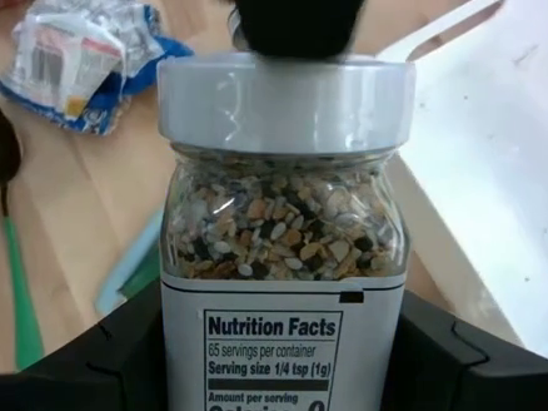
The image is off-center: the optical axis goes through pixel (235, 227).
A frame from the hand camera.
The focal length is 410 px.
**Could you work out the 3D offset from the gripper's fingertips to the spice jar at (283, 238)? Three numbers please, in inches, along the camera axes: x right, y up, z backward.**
(-0.1, 0.6, 1.9)

